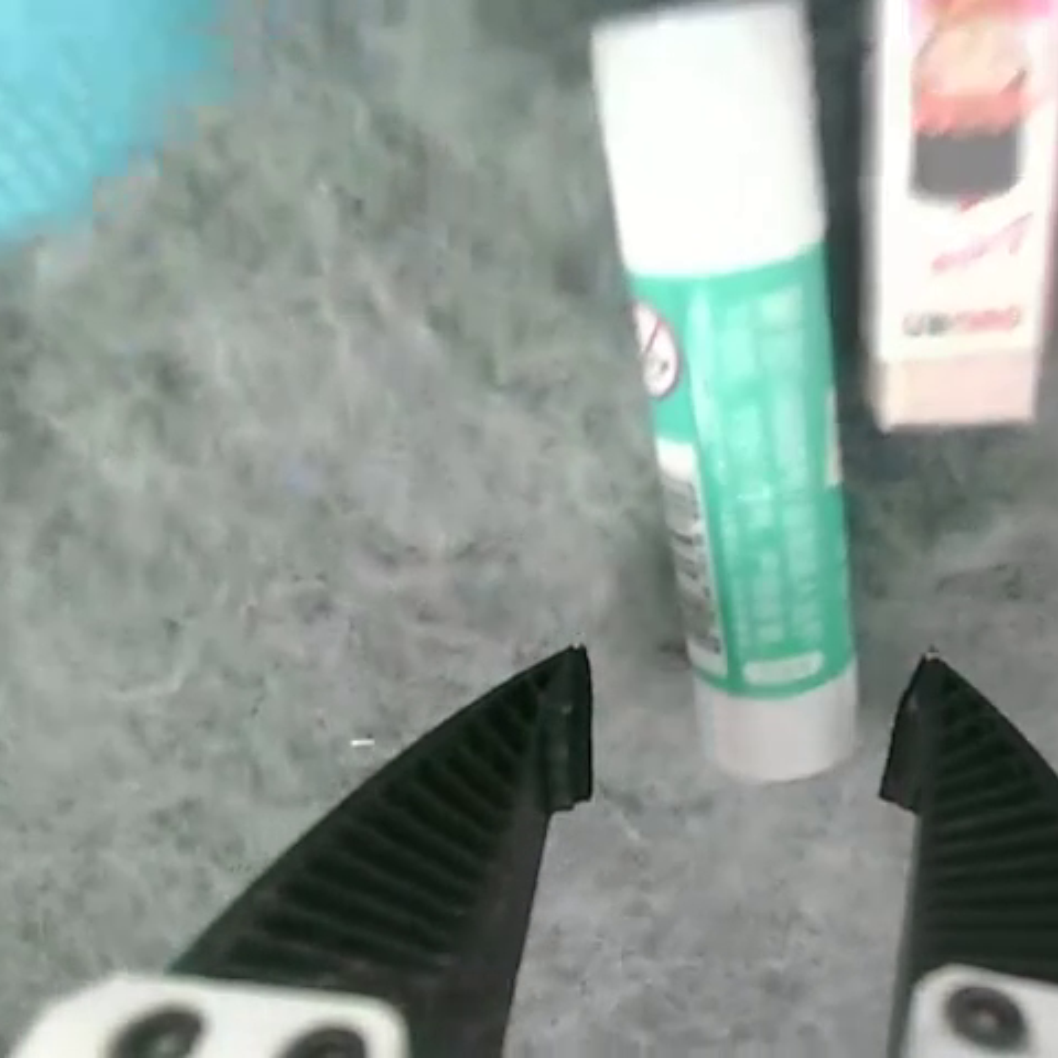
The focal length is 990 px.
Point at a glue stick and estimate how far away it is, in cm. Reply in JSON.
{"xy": [737, 439], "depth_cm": 10.3}
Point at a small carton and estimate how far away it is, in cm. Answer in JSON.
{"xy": [968, 199], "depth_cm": 9.5}
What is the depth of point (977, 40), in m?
0.09
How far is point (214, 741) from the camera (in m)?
0.14
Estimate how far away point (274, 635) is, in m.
0.14
